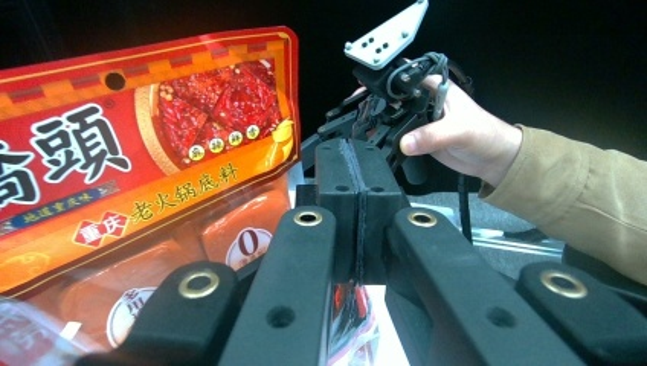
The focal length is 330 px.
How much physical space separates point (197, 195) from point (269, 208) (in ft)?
0.15

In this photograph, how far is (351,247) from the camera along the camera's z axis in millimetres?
91

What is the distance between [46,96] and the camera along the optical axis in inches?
5.18

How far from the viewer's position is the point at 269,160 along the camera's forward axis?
20.8 cm

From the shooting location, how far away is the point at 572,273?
0.200ft

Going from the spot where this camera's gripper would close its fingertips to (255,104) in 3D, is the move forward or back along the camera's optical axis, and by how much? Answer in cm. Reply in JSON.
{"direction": "forward", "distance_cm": 8.5}

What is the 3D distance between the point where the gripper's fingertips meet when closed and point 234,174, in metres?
0.11

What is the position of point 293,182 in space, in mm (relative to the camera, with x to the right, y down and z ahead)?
(-20, -1, 228)

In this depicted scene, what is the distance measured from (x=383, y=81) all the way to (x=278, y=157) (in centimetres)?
13.3

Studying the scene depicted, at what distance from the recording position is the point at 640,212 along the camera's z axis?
30.5 cm

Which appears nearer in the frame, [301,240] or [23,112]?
[301,240]

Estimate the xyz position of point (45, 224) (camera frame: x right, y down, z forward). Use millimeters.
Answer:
(-123, 18, 144)

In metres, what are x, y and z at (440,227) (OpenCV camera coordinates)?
(0.027, 0.010, 0.076)

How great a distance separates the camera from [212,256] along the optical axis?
0.20m

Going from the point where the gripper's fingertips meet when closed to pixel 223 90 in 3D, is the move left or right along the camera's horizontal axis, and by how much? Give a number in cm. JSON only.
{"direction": "left", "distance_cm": 5.9}

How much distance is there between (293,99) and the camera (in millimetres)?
210

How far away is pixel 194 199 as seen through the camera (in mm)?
184

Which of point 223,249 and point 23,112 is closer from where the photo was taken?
point 23,112

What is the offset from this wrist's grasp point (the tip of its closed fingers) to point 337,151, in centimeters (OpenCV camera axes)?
(0.1, -0.7, 1.4)

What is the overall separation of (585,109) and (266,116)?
0.65m

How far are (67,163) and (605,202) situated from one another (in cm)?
41.5

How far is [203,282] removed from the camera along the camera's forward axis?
0.06 meters

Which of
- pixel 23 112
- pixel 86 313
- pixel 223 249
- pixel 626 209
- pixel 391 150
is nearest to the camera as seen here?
pixel 23 112

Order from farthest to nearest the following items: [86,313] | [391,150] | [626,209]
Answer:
[626,209] → [391,150] → [86,313]

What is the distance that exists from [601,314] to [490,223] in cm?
154.2

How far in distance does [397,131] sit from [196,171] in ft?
0.58

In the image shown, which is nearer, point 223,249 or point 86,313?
point 86,313
